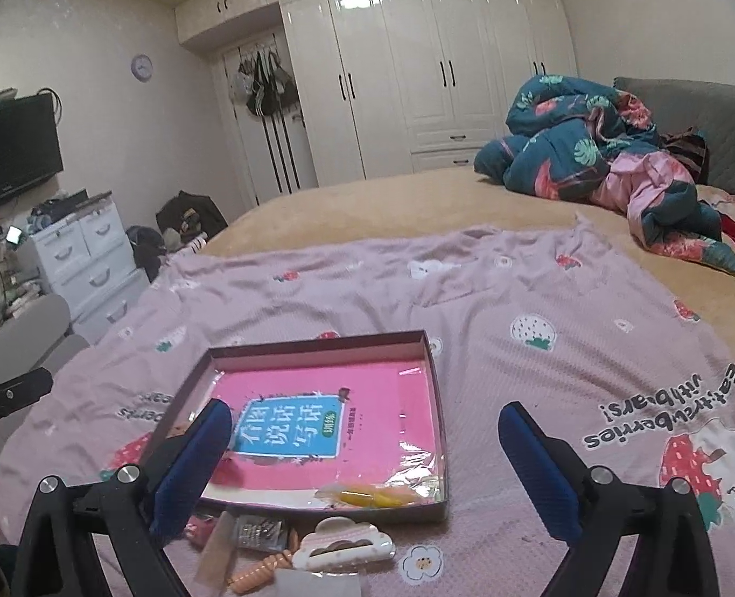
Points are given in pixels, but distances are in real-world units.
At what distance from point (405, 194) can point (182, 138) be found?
219.6 centimetres

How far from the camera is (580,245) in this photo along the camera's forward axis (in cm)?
57.3

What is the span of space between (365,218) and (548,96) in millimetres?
932

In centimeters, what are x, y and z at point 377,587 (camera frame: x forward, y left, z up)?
(17.2, -0.8, -20.9)

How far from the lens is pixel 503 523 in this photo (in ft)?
0.649

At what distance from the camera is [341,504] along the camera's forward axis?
21.9 cm

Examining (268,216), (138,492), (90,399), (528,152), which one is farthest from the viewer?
(268,216)

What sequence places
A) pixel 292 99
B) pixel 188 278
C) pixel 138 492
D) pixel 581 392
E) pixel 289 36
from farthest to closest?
pixel 292 99 > pixel 289 36 > pixel 188 278 > pixel 581 392 > pixel 138 492

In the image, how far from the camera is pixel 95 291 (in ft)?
3.710

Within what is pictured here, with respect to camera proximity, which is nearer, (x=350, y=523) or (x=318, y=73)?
(x=350, y=523)

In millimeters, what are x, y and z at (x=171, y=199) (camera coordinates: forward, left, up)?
(2072, 1452, 750)

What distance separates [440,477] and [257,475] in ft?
0.576

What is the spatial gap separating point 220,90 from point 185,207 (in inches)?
64.61

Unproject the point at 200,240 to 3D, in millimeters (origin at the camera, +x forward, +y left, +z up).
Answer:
(1843, 1031, 370)

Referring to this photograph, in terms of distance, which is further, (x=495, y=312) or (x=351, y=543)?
(x=495, y=312)

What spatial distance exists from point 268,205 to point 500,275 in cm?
132.1

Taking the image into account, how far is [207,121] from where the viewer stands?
2.578 metres

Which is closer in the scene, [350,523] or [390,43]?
[350,523]

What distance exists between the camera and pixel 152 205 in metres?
1.941

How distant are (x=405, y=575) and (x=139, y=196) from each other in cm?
245.5

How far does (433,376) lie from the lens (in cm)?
32.5

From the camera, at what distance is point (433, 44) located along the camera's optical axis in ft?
6.518

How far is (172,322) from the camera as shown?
57.2 cm
